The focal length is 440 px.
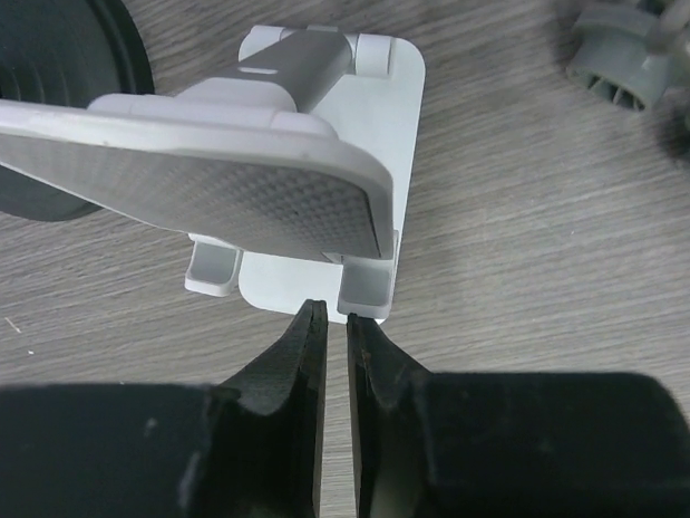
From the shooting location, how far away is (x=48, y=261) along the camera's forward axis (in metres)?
0.213

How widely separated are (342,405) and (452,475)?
19.0 cm

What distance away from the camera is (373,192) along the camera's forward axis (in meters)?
0.062

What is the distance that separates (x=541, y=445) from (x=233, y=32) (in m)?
0.169

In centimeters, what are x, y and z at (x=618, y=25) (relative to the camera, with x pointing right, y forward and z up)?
(7.0, 11.0, 6.0)

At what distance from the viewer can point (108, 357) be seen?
0.229 meters

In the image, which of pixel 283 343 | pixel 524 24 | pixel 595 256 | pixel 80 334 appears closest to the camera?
pixel 283 343

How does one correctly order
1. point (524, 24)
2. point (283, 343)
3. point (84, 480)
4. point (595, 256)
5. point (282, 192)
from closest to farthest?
point (84, 480), point (282, 192), point (283, 343), point (524, 24), point (595, 256)

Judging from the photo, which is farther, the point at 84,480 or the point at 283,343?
the point at 283,343

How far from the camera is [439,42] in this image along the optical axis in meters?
0.148

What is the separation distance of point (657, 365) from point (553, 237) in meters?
0.071

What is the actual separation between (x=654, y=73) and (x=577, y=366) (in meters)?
0.117

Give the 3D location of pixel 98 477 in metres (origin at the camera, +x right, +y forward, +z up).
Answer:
(-0.017, 0.030, -0.015)

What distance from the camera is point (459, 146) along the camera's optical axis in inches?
6.24

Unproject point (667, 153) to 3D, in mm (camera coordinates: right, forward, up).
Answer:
(109, 147, 36)

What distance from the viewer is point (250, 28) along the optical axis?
15.7 centimetres

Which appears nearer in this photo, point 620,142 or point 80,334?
point 620,142

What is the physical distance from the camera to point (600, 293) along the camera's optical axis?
16.8 centimetres

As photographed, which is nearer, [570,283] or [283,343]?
[283,343]

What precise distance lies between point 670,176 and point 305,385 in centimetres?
14.8

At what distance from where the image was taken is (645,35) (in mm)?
109

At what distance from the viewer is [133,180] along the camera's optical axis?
0.072 metres

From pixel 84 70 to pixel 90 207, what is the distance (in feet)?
0.184
